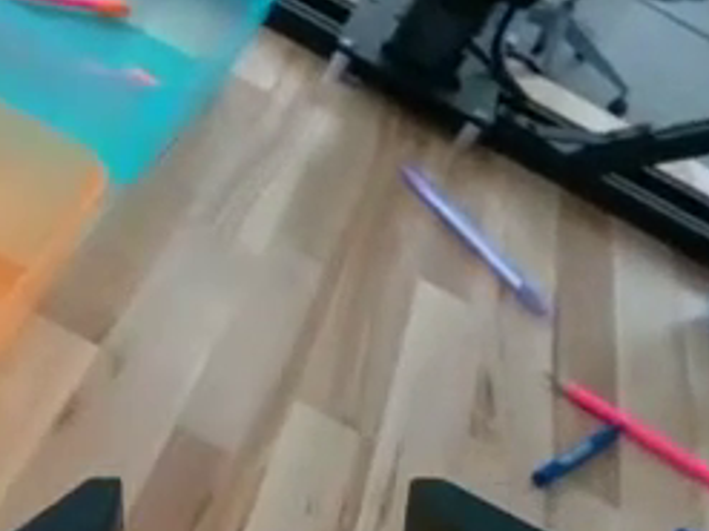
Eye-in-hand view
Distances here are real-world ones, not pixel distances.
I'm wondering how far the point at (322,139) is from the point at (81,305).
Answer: 25.9 cm
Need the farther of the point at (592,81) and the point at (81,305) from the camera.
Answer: the point at (592,81)
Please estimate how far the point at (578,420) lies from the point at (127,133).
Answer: 28.7 cm
